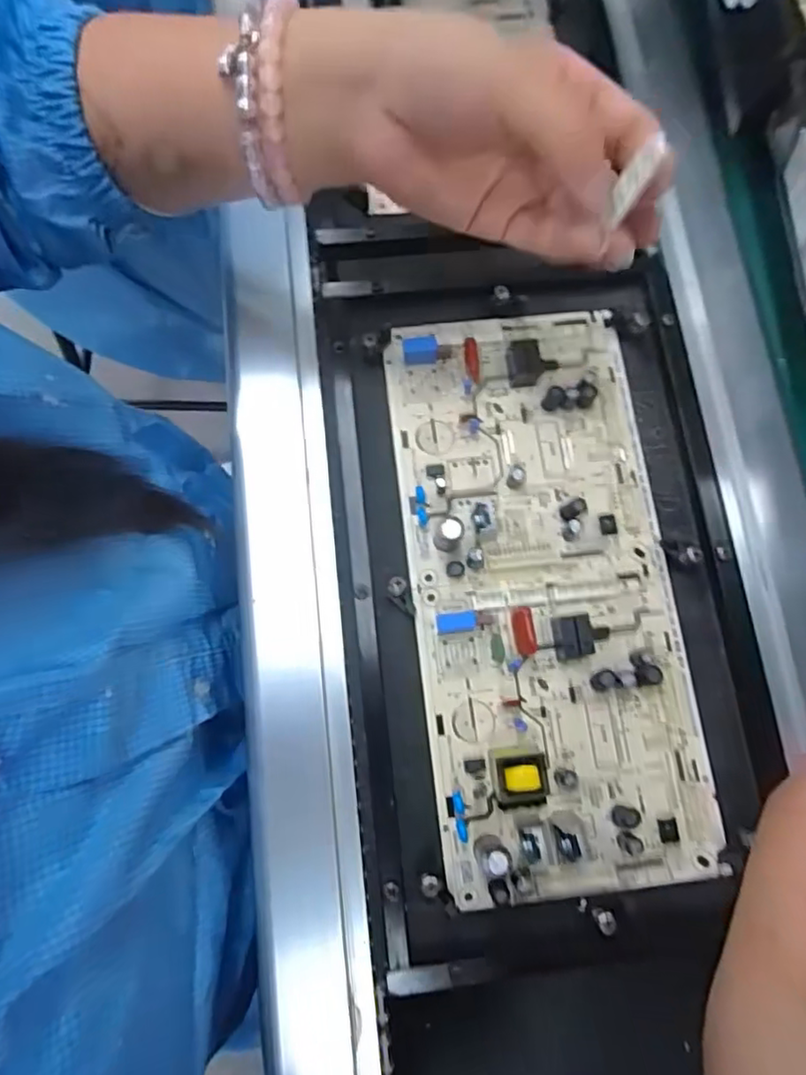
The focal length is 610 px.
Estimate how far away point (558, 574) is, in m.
0.293
